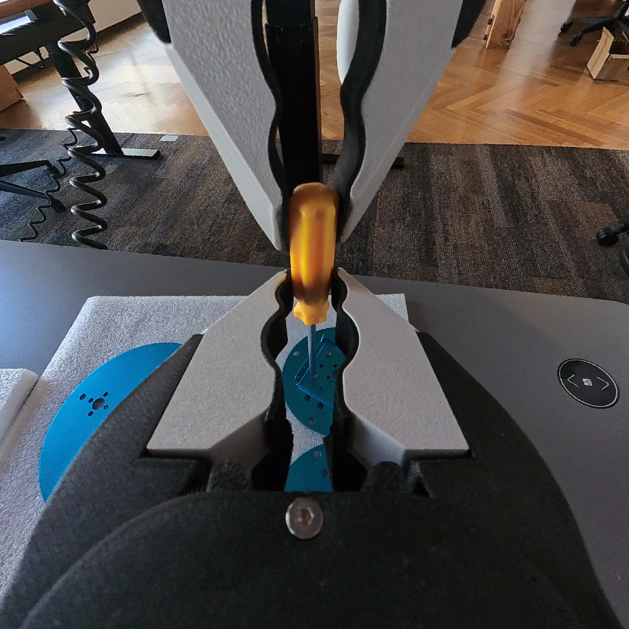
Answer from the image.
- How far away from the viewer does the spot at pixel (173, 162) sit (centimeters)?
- 175 cm
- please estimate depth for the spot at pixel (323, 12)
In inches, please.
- 131 in
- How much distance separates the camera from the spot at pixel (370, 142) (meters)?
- 0.09 m
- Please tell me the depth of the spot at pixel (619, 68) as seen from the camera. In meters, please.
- 2.02 m
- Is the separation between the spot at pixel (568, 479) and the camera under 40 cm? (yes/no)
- yes
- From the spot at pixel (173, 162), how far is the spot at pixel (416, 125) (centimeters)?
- 147 cm
